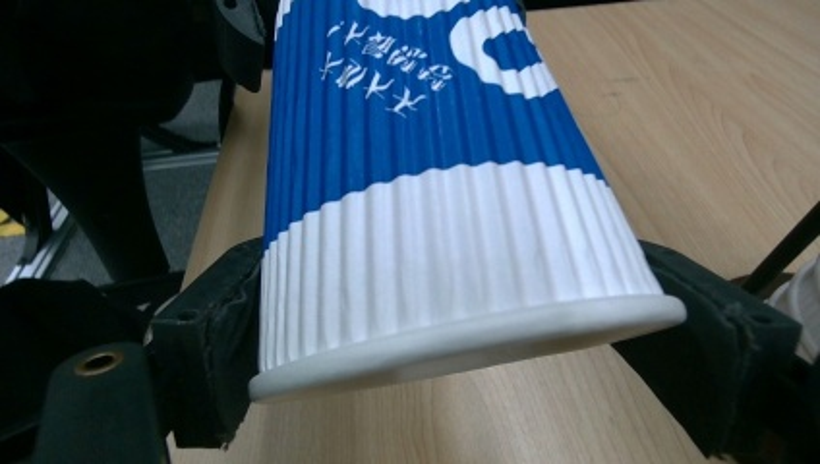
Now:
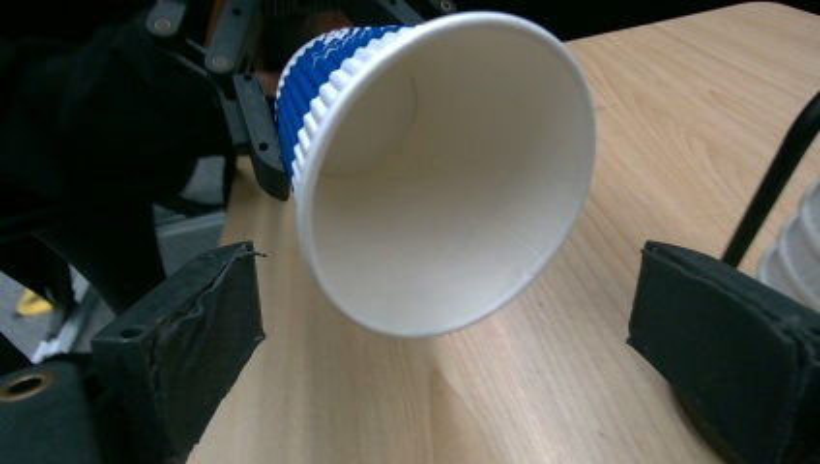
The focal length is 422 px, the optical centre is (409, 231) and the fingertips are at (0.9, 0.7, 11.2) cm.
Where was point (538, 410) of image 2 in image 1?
[547, 389]
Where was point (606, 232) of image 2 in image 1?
[630, 210]
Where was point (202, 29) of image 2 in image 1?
out of view
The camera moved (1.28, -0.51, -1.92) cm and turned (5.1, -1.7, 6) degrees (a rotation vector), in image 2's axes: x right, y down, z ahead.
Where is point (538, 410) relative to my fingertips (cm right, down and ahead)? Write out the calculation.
Same point in image 1: (547, 389)
Lens distortion: small
Corrected for the turn = (547, 389) rotated by (-5.1, 1.7, -6) degrees = (585, 418)
Parallax in x = 585 - 538 = 47 px
Pixels from centre = 585 - 409 = 176 px
Depth = (focal length * move right - pixels from centre * move ahead) / parallax = (422 * 1.28 - 176 * (-1.92)) / 47 = (540.16 - (-337.92)) / 47 = 878.08 / 47 = 18.7 cm
Right of the camera = (x - centre x) * depth / focal length = (538 - 409) * 18.7 / 422 = 5.7 cm
Down from the camera = (y - centre y) * depth / focal length = (410 - 231) * 18.7 / 422 = 7.9 cm
Offset = (right, down, depth) - fingertips = (5.7, 7.9, 18.7) - (0.9, 0.7, 11.2) = (4.8, 7.2, 7.5) cm
Between the fingers? no
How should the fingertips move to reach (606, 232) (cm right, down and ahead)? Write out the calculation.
Same point in image 1: (630, 210)
Lens distortion: small
Corrected for the turn = (630, 210) rotated by (-5.1, 1.7, -6) degrees = (644, 224)
Parallax in x = 644 - 606 = 38 px
Pixels from centre = 644 - 409 = 235 px
Depth = (focal length * move right - pixels from centre * move ahead) / parallax = (422 * 1.28 - 235 * (-1.92)) / 38 = (540.16 - (-451.2)) / 38 = 991.36 / 38 = 26.1 cm
Right of the camera = (x - centre x) * depth / focal length = (606 - 409) * 26.1 / 422 = 12.2 cm
Down from the camera = (y - centre y) * depth / focal length = (232 - 231) * 26.1 / 422 = 0.1 cm
Offset = (right, down, depth) - fingertips = (12.2, 0.1, 26.1) - (0.9, 0.7, 11.2) = (11.3, -0.6, 14.9) cm
Between the fingers? no
